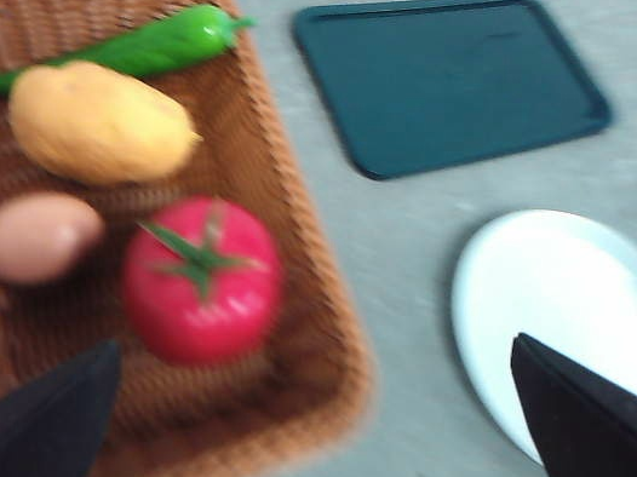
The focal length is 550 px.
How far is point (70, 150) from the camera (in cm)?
28.7
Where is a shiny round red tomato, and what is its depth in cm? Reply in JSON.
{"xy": [202, 280], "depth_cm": 25.0}
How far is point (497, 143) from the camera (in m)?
0.443
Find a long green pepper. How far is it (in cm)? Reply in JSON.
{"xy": [128, 53], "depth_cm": 33.1}
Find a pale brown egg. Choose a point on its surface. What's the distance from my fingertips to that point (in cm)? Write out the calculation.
Where the fingertips would meet: pixel (322, 351), depth ~ 12.3 cm
Pale brown egg: pixel (36, 237), depth ~ 27.2 cm
Forward = object depth - fingertip depth = 27.2 - 12.3 = 14.9 cm
Right of the fingertips ~ -13.9 cm
Down from the fingertips ~ -2.1 cm
Distance = sqrt(forward**2 + right**2 + down**2) = sqrt(14.9**2 + (-13.9)**2 + (-2.1)**2) = 20.5 cm
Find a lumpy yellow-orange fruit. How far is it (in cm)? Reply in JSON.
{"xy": [101, 126], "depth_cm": 28.6}
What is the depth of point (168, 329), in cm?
24.8
